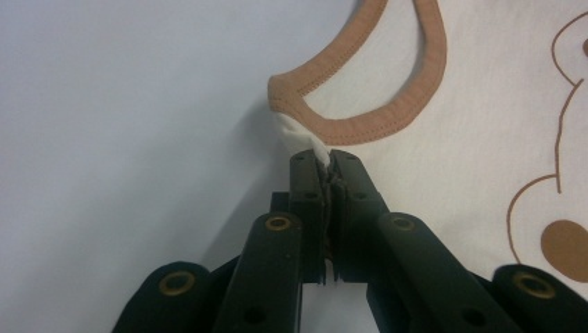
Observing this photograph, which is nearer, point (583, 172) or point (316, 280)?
point (316, 280)

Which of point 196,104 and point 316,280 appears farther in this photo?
point 196,104

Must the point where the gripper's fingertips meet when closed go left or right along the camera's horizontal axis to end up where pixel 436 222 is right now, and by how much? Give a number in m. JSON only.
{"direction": "right", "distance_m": 0.047}

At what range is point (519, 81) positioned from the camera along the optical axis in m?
0.143

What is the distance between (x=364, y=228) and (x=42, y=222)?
11.8 cm

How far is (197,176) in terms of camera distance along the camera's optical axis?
12.1cm

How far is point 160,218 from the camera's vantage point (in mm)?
115

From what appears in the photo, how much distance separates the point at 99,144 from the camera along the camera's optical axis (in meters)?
0.124

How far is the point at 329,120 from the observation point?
0.431 feet

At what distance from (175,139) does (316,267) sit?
0.081 m

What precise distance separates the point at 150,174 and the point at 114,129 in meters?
0.027

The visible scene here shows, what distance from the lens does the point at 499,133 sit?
0.438ft

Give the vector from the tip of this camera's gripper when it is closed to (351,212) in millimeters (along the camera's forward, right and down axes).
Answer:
(-35, 5, 5)

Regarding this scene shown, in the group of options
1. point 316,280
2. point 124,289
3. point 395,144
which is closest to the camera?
point 316,280

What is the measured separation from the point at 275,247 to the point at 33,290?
0.100m

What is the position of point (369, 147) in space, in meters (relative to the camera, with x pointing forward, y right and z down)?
(0.128, 0.032, -0.008)

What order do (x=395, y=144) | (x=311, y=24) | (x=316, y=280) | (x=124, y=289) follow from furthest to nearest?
(x=311, y=24) → (x=395, y=144) → (x=124, y=289) → (x=316, y=280)

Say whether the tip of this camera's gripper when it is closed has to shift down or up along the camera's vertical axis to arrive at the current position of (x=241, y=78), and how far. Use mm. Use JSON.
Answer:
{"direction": "up", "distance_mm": 48}

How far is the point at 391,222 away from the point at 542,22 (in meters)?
0.161

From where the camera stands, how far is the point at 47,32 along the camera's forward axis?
141 mm

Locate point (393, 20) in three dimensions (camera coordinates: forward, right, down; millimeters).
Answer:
(152, 50, -75)

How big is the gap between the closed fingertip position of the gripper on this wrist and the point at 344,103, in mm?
44

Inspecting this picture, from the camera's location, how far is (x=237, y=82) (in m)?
0.136

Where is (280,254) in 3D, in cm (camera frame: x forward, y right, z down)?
(6.3, -0.3, 1.8)

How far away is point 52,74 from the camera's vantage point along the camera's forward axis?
13.4 cm

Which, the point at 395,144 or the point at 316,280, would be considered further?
the point at 395,144
